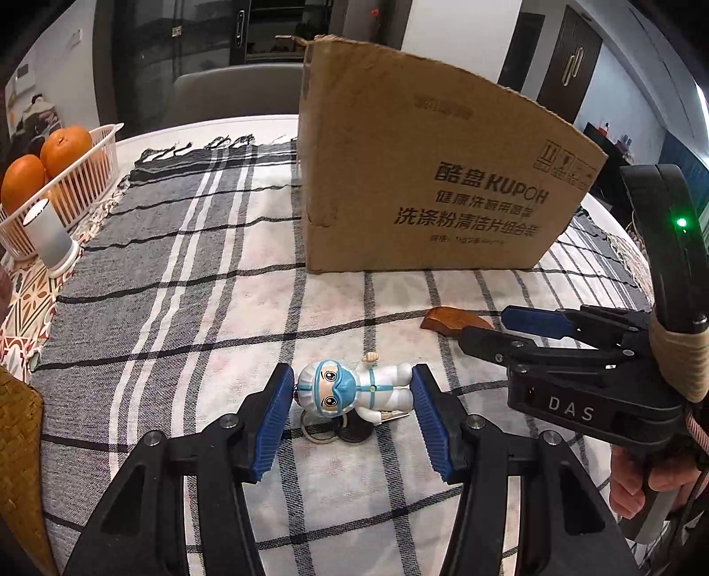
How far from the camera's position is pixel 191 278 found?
176 millimetres

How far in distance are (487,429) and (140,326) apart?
20.2 centimetres

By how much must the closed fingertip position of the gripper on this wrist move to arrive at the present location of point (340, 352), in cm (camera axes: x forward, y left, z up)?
(3.1, 0.6, 0.4)

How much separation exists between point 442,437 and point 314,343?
0.341ft

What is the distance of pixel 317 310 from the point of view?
6.93 inches

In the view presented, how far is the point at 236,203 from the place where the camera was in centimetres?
23.5

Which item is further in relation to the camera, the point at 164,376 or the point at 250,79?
the point at 250,79

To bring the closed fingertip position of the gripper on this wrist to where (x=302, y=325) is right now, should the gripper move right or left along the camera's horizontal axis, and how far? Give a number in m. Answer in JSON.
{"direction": "left", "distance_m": 0.030}

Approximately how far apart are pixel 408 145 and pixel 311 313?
0.380ft

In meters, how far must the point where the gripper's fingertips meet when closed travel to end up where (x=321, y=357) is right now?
0.032

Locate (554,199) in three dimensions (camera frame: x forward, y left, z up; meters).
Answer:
(0.160, -0.160, 0.081)

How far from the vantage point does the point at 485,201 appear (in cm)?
15.8

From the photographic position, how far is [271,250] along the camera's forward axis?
0.203 metres

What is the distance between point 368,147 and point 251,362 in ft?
0.436

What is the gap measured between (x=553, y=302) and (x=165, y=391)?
332 millimetres

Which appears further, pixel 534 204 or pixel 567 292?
pixel 567 292

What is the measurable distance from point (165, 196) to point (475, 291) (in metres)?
0.325

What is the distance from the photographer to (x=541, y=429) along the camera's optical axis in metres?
0.143

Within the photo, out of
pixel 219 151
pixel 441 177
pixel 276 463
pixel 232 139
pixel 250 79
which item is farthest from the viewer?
pixel 250 79

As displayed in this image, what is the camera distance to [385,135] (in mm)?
114

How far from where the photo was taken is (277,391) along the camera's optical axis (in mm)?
96

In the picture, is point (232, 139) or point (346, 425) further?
point (232, 139)

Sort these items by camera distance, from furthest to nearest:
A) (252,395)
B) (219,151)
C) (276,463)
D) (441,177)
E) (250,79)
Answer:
(250,79) > (219,151) > (441,177) > (276,463) > (252,395)

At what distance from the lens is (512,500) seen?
113 millimetres

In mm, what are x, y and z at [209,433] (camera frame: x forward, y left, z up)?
(68, 43, -40)

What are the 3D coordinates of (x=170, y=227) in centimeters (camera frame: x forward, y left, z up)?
(20.4, 16.7, 6.9)

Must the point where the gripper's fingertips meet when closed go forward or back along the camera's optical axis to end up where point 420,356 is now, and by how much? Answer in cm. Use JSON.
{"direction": "forward", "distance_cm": 3.7}
